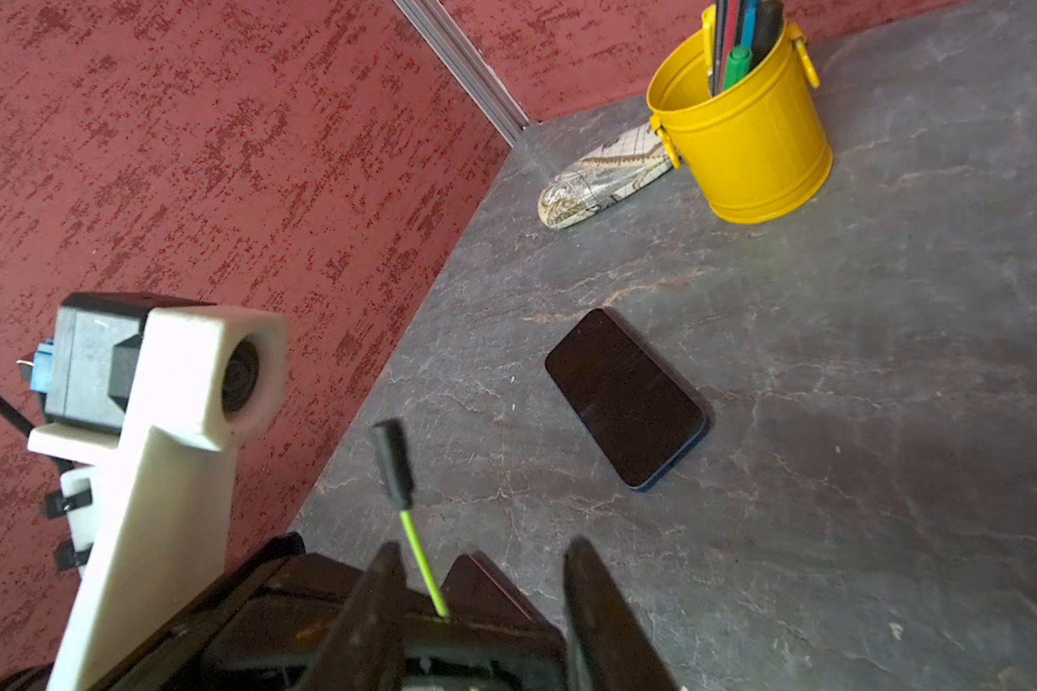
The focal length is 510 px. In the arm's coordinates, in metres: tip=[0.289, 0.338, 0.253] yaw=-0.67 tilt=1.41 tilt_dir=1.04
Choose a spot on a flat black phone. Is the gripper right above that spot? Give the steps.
Flat black phone: pixel (626, 395)
Spot straight below the gripper: below the image
Offset right in the image: about -0.046 m
Offset up in the image: about 0.205 m
Image right, in the arm's axes = (cos(yaw), sin(yaw)) = (cos(-0.67), sin(-0.67)) = (0.784, -0.621)
Image up, in the arm's axes = (-sin(yaw), cos(yaw)) = (0.621, 0.784)
Move = offset right * image right + offset up * image up = -0.046 * (0.784, -0.621) + 0.205 * (0.621, 0.784) = (0.091, 0.189) m
Goal = tip + move = (0.289, 0.338) + (0.091, 0.189) = (0.380, 0.527) m
Distance to move = sqrt(0.091^2 + 0.189^2) = 0.210 m
Lined up (within 0.02 m)? 0.210 >= 0.02, so no
